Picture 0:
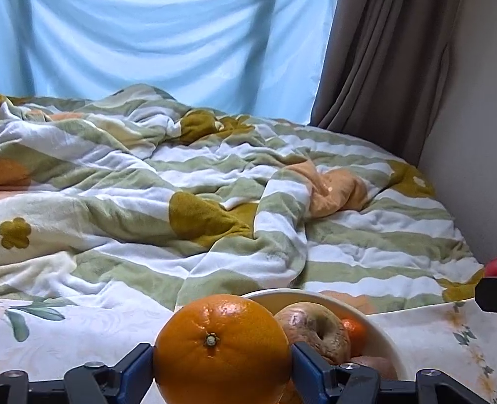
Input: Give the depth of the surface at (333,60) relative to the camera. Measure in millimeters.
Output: 1245 millimetres.
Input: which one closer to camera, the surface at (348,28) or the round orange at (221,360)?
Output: The round orange at (221,360).
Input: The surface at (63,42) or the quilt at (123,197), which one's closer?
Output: The quilt at (123,197).
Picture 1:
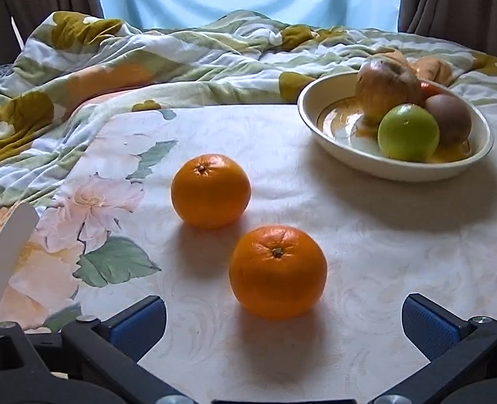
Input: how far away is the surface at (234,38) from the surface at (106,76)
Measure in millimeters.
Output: 410 millimetres.
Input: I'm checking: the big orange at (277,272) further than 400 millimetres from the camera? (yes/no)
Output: No.
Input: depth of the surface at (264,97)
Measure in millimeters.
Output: 768 millimetres.
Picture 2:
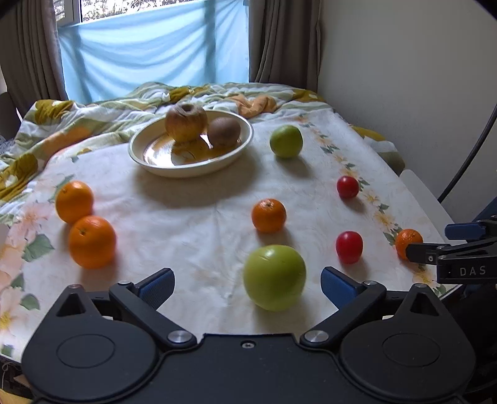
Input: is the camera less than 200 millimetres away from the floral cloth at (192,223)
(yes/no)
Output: No.
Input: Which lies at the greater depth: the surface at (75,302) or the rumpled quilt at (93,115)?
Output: The rumpled quilt at (93,115).
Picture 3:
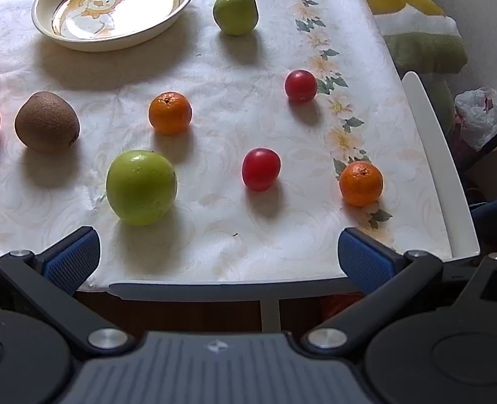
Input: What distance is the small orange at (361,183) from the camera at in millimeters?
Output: 273 millimetres.
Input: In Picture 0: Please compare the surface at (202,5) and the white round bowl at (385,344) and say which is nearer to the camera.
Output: The white round bowl at (385,344).
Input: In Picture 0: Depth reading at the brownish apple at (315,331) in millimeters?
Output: 253 millimetres.
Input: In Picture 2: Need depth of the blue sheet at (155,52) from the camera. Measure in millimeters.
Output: 1107 millimetres.
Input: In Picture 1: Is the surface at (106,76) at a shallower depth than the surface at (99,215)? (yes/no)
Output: No.
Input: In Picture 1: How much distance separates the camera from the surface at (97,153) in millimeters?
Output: 361 millimetres.
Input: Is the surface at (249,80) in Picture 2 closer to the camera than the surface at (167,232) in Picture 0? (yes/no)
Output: No.
